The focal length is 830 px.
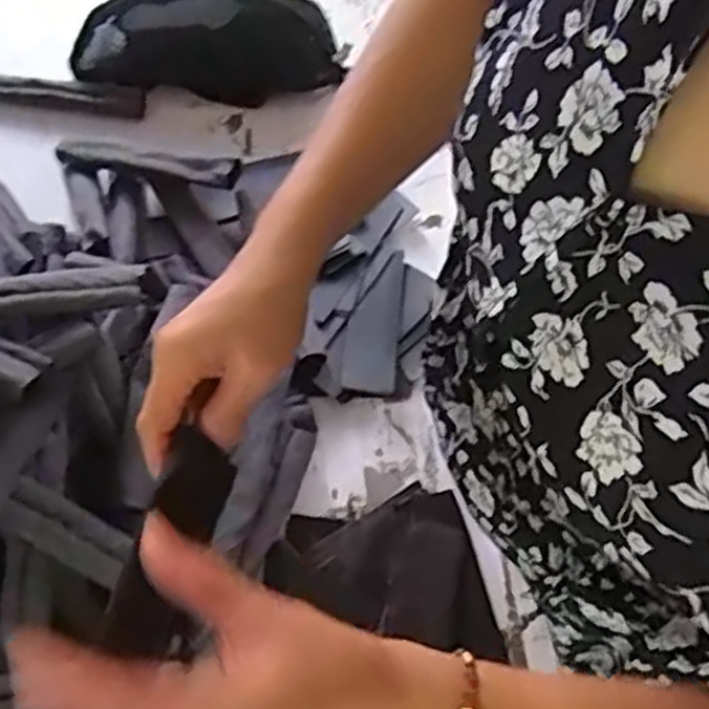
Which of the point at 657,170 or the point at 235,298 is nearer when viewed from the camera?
the point at 657,170

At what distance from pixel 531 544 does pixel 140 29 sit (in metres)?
0.681

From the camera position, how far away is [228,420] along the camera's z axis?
0.434m

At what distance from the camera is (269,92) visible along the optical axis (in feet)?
2.973

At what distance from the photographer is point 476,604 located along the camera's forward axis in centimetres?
63.8

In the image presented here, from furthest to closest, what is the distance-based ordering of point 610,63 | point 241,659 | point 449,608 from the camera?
point 449,608
point 241,659
point 610,63

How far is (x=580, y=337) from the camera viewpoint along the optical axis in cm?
30.9

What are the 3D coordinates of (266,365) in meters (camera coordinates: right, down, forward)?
(-0.046, 0.006, 0.432)

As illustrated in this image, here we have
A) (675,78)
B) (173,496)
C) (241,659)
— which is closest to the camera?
(675,78)

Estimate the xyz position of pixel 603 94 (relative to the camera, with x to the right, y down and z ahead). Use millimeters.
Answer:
(82, -86, 281)

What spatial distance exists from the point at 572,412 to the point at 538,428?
0.77 inches

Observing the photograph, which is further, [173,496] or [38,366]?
[38,366]

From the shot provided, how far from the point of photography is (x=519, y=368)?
13.02 inches

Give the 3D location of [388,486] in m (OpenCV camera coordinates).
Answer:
(0.028, 0.110, 0.697)

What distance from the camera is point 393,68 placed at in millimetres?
463

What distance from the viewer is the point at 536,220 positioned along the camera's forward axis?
1.029 feet

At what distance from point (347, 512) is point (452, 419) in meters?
0.213

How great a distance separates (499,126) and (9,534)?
1.408 feet

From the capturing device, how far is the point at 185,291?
2.177 feet

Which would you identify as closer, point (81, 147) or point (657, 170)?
point (657, 170)

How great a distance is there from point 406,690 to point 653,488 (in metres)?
0.142

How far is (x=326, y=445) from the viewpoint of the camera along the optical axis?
0.707m

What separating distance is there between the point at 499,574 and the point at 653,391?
1.357 feet
